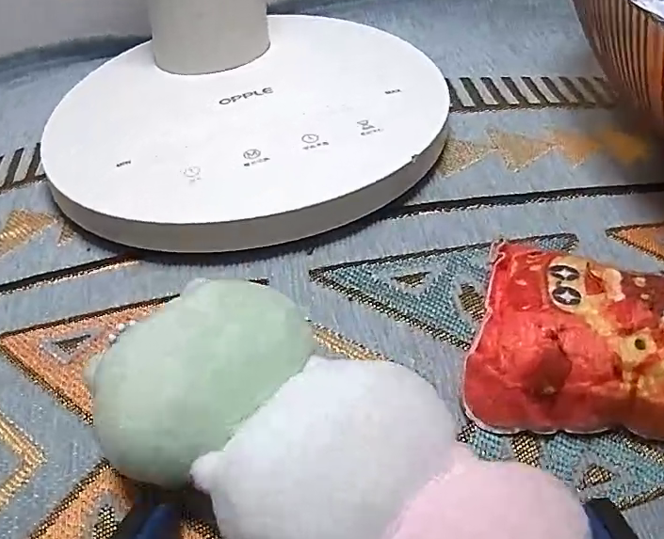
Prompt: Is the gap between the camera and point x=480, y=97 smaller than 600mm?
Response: yes

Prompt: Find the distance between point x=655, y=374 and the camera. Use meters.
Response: 0.118m

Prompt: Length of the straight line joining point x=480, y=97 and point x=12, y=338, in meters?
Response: 0.205m

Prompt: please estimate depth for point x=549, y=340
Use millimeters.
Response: 125mm

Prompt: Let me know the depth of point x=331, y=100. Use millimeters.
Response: 205mm

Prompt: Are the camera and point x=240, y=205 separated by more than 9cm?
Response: yes

